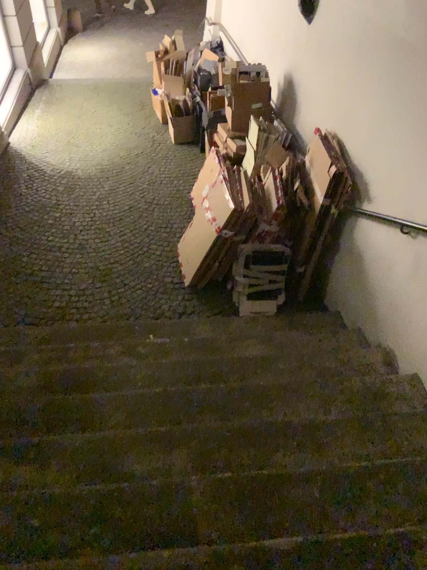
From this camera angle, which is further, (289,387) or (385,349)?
(385,349)

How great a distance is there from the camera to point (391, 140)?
270 centimetres

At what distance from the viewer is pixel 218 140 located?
4914 millimetres

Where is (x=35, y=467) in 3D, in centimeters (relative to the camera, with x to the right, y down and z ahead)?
(-74, 79, 199)

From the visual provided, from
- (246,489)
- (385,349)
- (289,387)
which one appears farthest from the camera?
(385,349)

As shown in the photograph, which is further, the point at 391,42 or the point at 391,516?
the point at 391,42

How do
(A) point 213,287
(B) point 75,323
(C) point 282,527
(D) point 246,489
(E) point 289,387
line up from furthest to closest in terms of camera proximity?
(A) point 213,287
(B) point 75,323
(E) point 289,387
(D) point 246,489
(C) point 282,527

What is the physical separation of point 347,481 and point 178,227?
3.21 metres

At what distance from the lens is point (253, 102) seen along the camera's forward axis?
4.46 metres

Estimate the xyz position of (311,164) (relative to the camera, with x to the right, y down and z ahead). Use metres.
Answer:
(0.72, -0.84, 3.47)

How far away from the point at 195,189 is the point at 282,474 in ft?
9.04

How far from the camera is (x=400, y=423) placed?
2.31 m

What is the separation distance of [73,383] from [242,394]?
0.96 metres

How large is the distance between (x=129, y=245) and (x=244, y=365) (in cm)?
204

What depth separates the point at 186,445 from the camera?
2.13 meters

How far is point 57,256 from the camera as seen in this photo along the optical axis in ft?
14.0

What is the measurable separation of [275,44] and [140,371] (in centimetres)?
343

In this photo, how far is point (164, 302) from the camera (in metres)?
3.90

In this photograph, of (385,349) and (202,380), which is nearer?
(202,380)

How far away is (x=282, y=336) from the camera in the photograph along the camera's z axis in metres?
3.28

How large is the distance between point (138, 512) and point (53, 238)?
3236mm

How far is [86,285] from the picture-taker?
13.2ft

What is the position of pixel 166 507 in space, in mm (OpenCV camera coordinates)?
(-171, 850, 1762)
